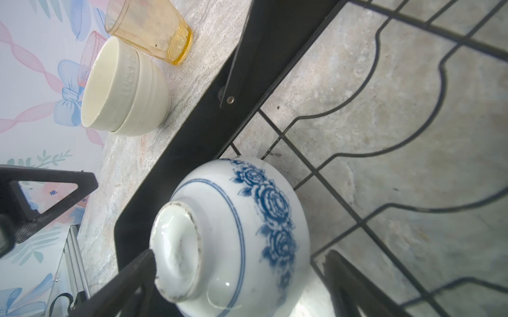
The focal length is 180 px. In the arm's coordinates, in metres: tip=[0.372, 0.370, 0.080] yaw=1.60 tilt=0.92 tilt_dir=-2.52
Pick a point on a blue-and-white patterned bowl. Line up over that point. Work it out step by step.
Blue-and-white patterned bowl: at (230, 234)
Going straight down, the gripper lands at: (238, 260)
Error right in the picture ≈ 0.001 m
Error up in the picture ≈ 0.013 m
Picture right, in the arm's axes = (cos(yaw), sin(yaw)) = (cos(1.60), sin(1.60)) = (-0.029, 1.000)
Picture up, in the arm's axes = (-sin(yaw), cos(yaw)) = (-1.000, -0.029)
Move = error right × picture right + error up × picture up = 0.001 × (-0.029, 1.000) + 0.013 × (-1.000, -0.029) = (-0.013, 0.001) m
Goal = tip + move = (0.372, 0.370) + (-0.013, 0.001) = (0.359, 0.371) m
Distance to move = √((-0.013)² + 0.001²) = 0.013 m
Lined up already (within 0.02 m)? 0.013 < 0.02, so yes
